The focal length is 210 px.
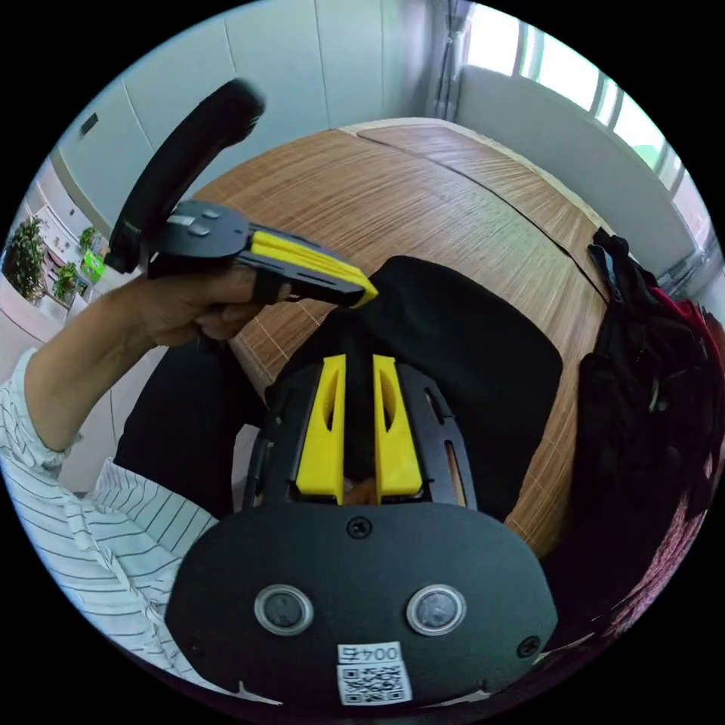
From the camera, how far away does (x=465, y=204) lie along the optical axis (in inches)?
18.47

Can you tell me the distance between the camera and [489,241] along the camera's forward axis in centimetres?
43.0

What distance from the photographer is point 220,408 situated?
371mm

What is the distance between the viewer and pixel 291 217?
448mm

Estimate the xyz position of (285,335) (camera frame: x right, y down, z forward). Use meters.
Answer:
(-0.138, -0.055, 0.356)

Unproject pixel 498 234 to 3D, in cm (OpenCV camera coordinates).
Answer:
(37.0, -36.0, 44.0)

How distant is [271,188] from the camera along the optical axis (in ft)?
1.630

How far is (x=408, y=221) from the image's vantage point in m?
0.439

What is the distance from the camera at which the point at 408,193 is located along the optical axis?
47.5 centimetres

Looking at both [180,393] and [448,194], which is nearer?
[180,393]

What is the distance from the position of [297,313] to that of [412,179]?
580 mm

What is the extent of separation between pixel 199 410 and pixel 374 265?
1.484ft

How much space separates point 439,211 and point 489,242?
0.155 meters

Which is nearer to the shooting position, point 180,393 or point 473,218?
point 180,393

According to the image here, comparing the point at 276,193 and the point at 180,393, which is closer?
the point at 180,393

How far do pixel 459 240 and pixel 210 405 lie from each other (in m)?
0.664

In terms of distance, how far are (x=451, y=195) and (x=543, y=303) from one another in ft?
1.348

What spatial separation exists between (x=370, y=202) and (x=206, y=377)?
0.573 metres

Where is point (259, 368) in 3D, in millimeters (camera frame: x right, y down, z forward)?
(-185, 3, 350)

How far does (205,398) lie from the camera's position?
0.346 metres

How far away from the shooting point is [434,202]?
466 millimetres
